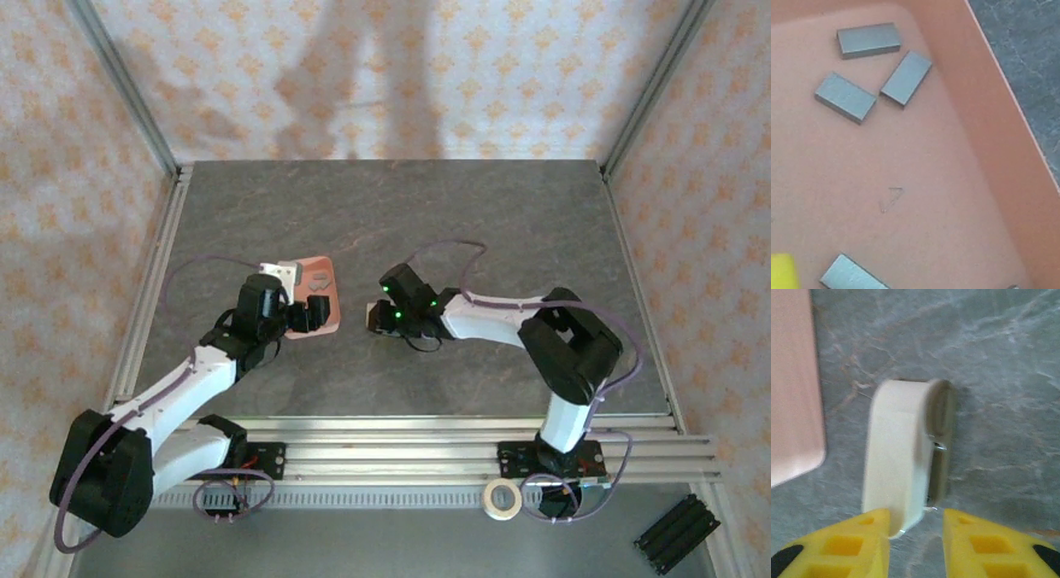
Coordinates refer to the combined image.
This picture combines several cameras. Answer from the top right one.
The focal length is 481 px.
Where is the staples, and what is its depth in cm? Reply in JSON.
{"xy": [869, 39], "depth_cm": 21.6}
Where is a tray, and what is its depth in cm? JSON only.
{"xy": [1010, 147], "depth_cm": 18.6}
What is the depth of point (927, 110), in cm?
21.5
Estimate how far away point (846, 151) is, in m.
0.198
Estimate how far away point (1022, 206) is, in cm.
18.7
